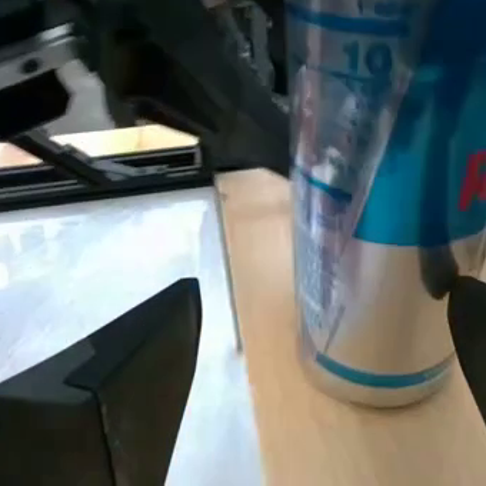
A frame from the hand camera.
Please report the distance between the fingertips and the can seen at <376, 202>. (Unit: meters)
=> 0.029 m.
